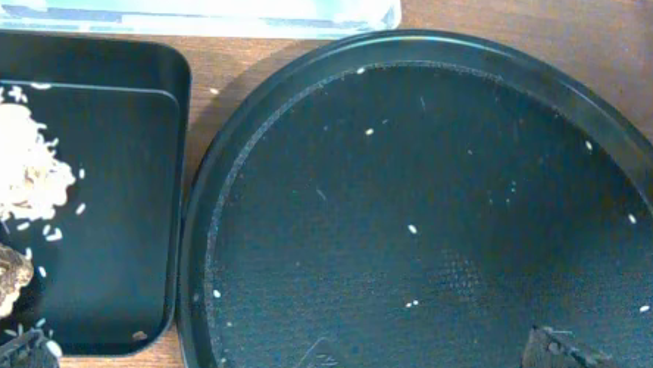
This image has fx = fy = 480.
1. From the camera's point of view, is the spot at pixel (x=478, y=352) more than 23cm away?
Yes
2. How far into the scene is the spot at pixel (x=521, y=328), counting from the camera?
Around 31.1cm.
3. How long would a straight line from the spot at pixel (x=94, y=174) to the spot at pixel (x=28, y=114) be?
Straight line: 6.1cm.
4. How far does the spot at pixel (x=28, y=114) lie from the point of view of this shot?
It's roughly 29.6cm from the lens.
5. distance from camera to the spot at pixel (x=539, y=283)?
That's 32.6cm.
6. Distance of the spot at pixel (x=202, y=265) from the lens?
I'd say 27.8cm.
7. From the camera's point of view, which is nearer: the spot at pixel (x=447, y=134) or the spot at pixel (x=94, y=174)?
Going with the spot at pixel (x=94, y=174).
